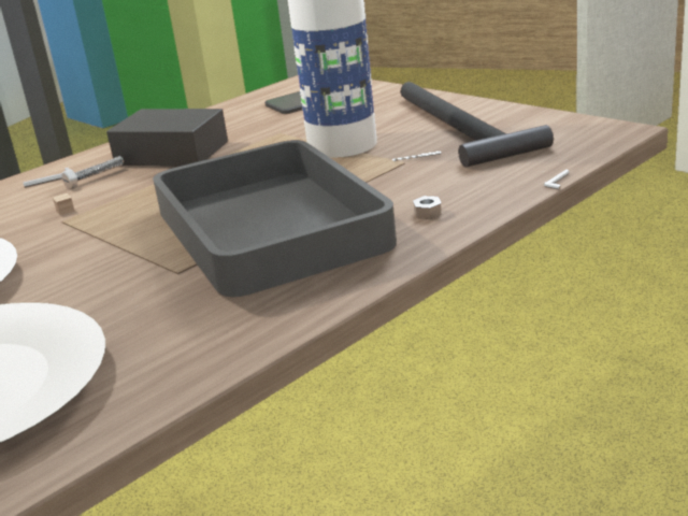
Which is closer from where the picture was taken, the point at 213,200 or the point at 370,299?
the point at 370,299

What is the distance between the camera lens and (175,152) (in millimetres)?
1124

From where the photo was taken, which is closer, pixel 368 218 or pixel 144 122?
pixel 368 218

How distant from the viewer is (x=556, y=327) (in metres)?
2.276

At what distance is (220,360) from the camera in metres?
0.714

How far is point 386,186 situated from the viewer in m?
1.002

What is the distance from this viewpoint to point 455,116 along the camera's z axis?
112.8cm

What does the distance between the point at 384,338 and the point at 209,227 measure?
1.420 m

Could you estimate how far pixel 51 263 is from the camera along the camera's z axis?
2.999 ft

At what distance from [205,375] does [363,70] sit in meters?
0.505

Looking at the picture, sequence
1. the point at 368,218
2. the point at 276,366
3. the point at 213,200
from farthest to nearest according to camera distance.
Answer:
the point at 213,200
the point at 368,218
the point at 276,366

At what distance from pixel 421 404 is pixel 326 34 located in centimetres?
119.0

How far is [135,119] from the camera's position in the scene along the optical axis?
1172 mm

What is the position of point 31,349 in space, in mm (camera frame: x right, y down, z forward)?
(-262, 77, 754)

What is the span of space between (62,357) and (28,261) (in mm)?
233

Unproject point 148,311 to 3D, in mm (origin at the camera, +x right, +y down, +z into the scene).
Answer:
(-174, 47, 801)

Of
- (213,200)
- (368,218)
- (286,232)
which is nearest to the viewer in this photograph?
(368,218)

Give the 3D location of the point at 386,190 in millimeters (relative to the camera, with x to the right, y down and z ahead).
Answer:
(47, -74, 991)

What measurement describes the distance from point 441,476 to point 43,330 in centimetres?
120.8

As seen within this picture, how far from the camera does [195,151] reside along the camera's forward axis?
3.656 feet

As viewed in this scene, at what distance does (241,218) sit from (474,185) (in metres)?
0.255

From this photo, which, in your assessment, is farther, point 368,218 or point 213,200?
point 213,200

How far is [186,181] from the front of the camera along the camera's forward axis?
3.301 feet
